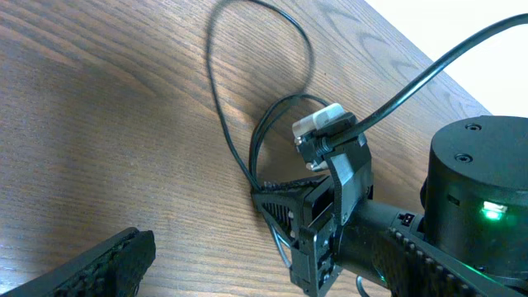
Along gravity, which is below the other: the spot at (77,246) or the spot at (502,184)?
The spot at (77,246) is lower.
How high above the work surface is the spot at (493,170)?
Its height is 20.4 centimeters.
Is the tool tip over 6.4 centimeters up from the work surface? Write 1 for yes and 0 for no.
1.
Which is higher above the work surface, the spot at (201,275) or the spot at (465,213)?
It's the spot at (465,213).
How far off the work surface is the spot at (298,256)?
It's 8.3 centimeters up.
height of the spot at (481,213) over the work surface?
It's 19.6 centimeters up.
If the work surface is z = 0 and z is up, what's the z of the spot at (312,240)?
It's 10.4 centimeters up.
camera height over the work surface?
The camera is at 24.1 centimeters.
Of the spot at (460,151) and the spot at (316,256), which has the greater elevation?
It's the spot at (460,151).
